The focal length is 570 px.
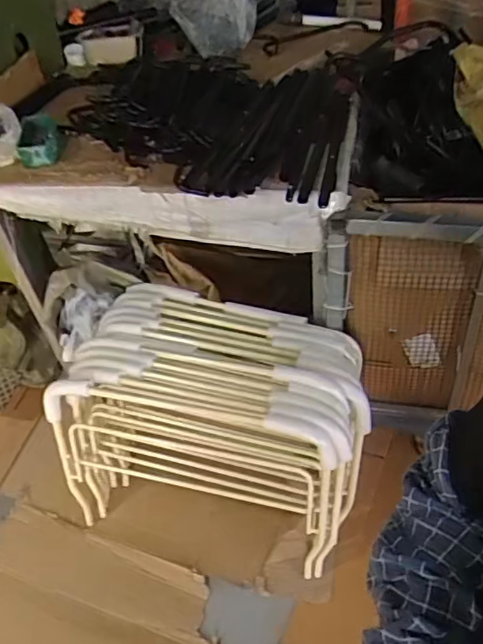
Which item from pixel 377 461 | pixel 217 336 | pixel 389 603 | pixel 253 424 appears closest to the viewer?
pixel 389 603

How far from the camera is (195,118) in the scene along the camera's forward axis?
4.827 ft

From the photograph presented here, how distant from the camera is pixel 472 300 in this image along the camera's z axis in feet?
4.38

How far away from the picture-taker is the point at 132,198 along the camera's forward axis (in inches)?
52.88

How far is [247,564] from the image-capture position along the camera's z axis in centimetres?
144.6

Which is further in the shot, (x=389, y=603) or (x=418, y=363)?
(x=418, y=363)

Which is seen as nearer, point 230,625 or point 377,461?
point 230,625

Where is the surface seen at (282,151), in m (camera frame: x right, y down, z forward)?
(0.095, -0.384, 1.335)

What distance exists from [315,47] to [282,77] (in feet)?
0.80

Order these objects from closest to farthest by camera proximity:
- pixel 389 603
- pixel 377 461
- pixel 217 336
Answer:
pixel 389 603 → pixel 217 336 → pixel 377 461

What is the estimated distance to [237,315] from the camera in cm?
152.3

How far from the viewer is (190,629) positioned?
1347 millimetres

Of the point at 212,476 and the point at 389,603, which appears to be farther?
the point at 212,476

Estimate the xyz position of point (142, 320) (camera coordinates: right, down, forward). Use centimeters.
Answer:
(-25.9, -0.2, 153.9)

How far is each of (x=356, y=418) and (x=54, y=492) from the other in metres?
0.90

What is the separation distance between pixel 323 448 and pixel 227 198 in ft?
1.91

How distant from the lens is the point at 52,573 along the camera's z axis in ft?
4.93

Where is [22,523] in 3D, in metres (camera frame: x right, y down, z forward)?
(-0.615, 0.570, 1.618)

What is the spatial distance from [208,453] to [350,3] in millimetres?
1607

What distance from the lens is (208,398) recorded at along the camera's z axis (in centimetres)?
135.2

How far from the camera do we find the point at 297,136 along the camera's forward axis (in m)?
1.39

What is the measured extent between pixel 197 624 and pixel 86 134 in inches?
49.04

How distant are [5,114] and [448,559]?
1.43 metres
